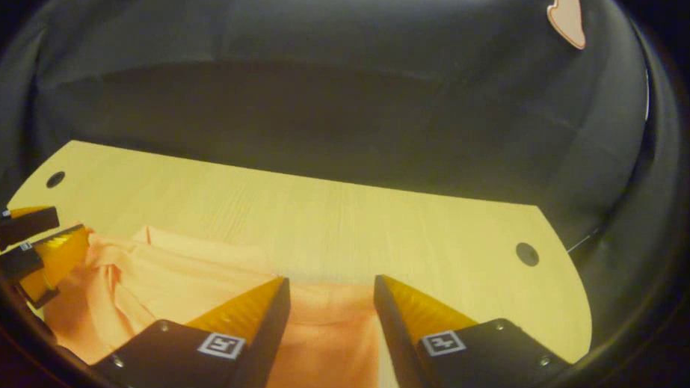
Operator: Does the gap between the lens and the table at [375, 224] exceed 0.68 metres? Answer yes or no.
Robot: no
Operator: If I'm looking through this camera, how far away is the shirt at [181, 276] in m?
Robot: 0.168 metres
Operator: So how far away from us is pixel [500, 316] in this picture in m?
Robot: 0.193 metres
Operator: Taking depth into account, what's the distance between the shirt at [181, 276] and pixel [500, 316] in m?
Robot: 0.336 metres
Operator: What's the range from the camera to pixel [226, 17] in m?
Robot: 0.191 metres
